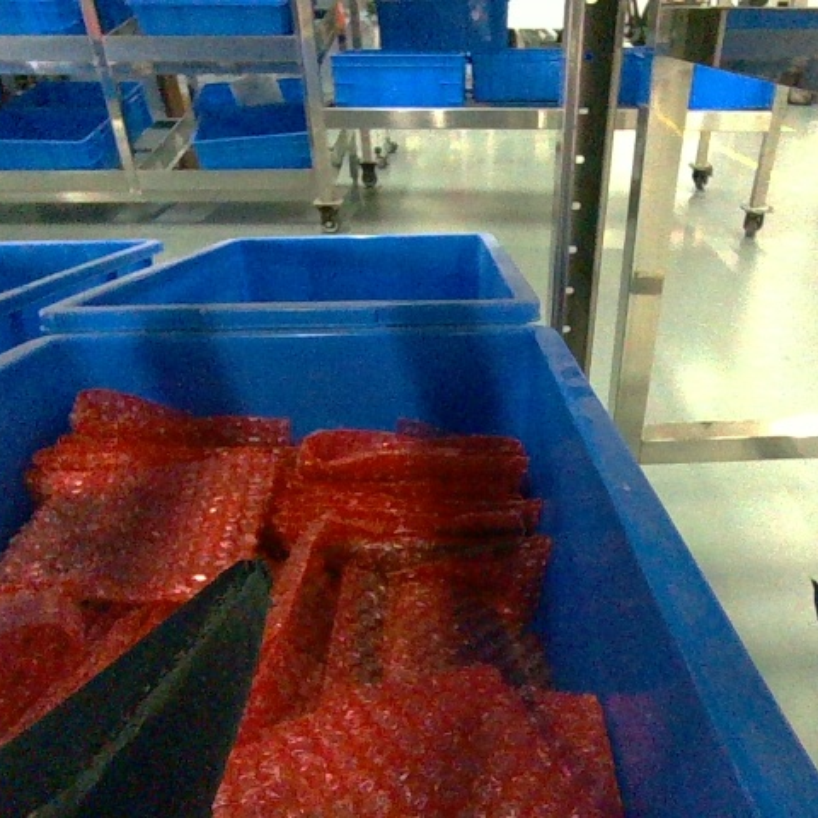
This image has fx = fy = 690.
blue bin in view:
Y
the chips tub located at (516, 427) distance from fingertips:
not found
